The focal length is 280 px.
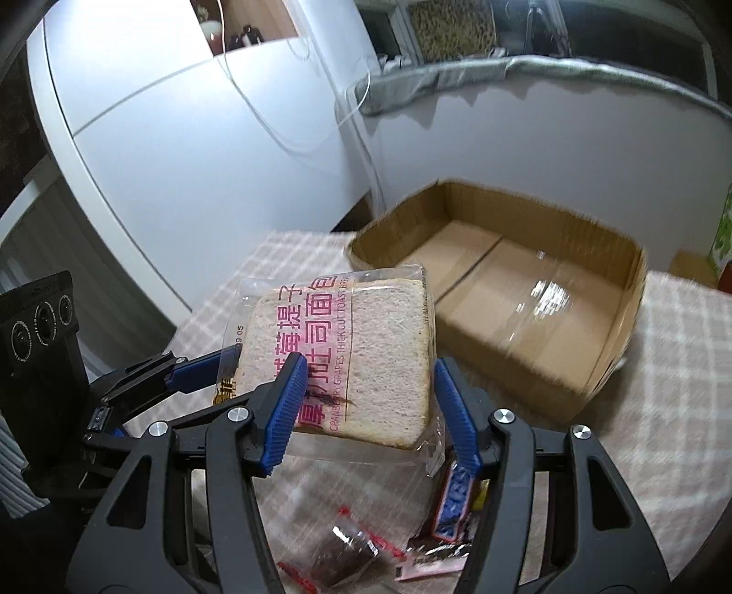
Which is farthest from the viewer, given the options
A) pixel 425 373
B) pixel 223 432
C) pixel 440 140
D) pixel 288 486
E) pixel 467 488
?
pixel 440 140

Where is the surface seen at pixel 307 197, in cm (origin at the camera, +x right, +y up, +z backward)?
(-14.3, 21.9, -64.3)

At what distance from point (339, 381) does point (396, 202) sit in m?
0.801

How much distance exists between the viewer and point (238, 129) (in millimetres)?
448

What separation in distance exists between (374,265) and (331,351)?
20.5 centimetres

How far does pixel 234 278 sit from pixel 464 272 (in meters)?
0.373

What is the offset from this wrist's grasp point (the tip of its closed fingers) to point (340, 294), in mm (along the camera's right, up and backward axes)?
(-14, 34, -1)

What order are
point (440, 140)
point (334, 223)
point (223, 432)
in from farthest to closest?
point (334, 223)
point (440, 140)
point (223, 432)

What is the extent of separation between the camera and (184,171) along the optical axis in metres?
0.381

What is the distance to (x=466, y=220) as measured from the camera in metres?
0.339

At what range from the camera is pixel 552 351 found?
19.2cm

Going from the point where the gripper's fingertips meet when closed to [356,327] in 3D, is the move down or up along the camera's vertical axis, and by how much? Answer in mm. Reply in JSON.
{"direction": "up", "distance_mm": 20}

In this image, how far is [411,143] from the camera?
672mm

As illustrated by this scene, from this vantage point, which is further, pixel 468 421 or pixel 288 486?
pixel 288 486

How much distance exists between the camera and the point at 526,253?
277mm

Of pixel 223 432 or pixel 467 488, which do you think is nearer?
pixel 223 432

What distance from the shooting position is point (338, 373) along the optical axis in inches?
4.45

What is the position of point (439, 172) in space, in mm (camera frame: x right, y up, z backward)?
(192, 313, -692)

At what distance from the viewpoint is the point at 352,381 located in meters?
0.110

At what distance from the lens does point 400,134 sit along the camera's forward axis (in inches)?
26.15

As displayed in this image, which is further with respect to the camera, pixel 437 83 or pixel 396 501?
pixel 437 83

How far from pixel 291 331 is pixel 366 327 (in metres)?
0.037

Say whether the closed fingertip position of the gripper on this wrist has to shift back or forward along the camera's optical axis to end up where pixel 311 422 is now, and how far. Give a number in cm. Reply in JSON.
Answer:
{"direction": "back", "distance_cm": 2.1}

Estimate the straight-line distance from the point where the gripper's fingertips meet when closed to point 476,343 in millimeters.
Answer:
80

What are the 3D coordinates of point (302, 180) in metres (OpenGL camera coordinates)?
(-0.153, 0.255, -0.618)

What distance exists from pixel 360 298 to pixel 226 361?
80 millimetres

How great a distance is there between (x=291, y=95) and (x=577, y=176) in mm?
699
